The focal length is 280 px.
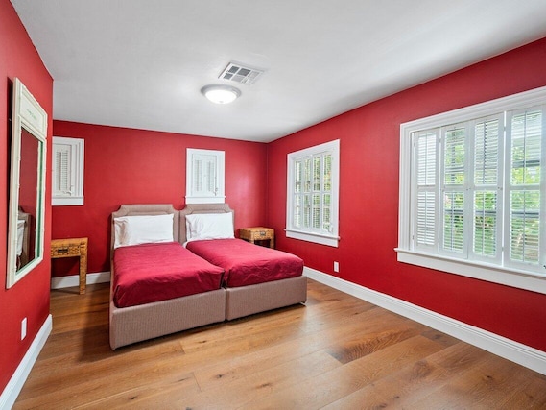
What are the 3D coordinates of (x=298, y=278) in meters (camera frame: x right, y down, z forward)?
(0.30, 0.85, 3.26)

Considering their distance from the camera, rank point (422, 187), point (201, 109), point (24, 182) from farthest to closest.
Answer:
point (201, 109) → point (422, 187) → point (24, 182)

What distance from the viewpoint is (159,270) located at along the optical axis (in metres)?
2.67

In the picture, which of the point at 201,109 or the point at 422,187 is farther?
the point at 201,109

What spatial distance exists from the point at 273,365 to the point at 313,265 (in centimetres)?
237

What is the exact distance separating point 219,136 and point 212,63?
2722 mm

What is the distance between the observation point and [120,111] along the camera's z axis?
3697 millimetres

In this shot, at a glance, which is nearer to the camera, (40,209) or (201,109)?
(40,209)

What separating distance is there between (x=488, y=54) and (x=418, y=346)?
2.45m

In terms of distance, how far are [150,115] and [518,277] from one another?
4311mm

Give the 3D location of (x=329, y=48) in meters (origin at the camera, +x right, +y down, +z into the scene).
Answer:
(0.44, -1.21, 2.18)

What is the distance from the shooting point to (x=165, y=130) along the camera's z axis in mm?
4652

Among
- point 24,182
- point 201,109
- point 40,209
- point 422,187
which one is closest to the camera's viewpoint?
point 24,182

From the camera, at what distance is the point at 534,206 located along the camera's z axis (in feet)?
6.71

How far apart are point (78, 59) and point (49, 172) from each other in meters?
1.02

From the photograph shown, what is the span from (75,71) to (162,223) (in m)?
2.27

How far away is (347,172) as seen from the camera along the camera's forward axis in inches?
147

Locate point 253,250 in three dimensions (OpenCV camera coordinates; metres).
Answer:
(-0.25, 0.59, 3.68)

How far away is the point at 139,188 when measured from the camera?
4.57 meters

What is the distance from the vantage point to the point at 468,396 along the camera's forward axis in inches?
70.5

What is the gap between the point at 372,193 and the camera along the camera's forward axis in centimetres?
337

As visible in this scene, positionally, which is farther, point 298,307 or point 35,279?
point 298,307

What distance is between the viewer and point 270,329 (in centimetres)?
271
